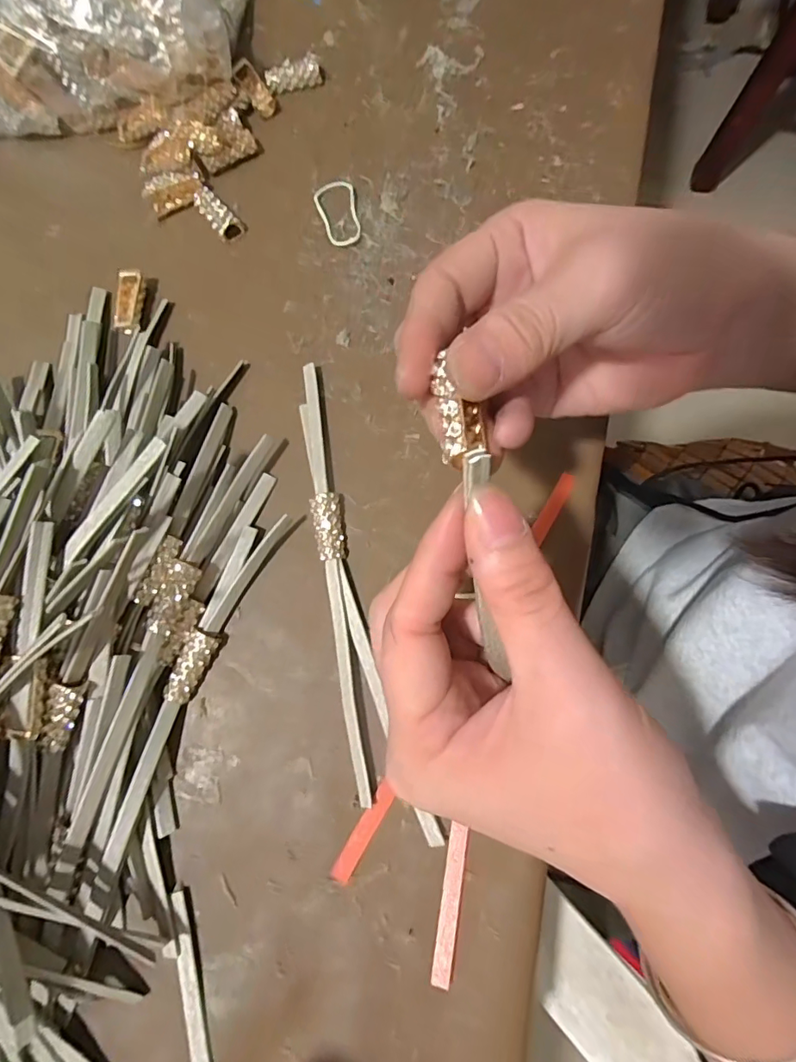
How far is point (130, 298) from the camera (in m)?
0.292
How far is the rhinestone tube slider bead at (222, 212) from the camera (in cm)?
30.9
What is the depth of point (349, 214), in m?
0.309
